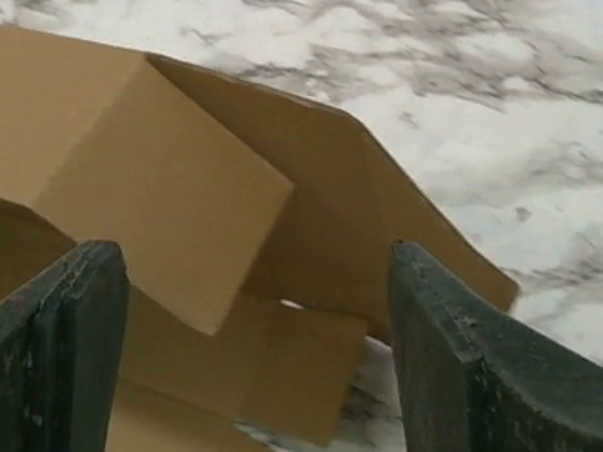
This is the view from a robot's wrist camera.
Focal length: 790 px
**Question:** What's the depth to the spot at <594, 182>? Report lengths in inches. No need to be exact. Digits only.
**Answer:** 15

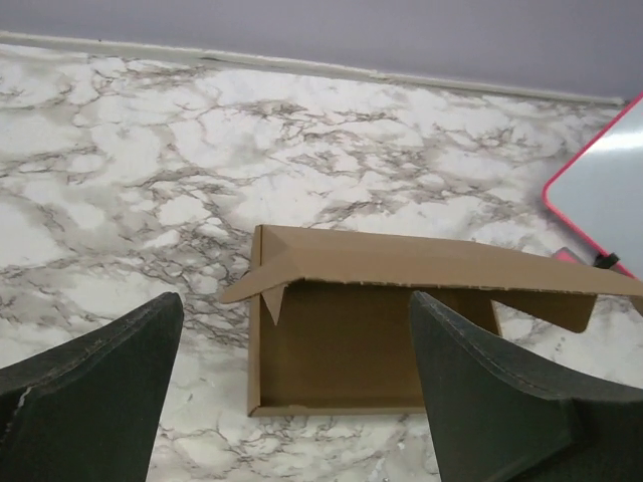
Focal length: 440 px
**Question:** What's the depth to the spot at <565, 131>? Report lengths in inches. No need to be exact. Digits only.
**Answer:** 30

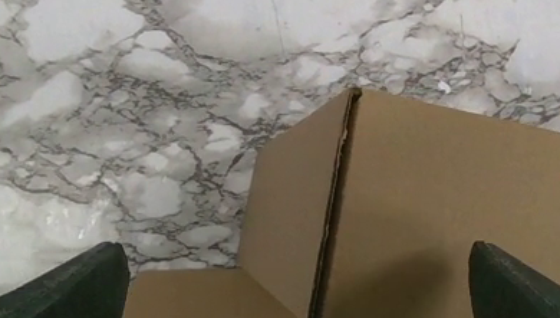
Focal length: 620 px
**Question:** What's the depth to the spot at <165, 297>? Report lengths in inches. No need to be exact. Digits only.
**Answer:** 13

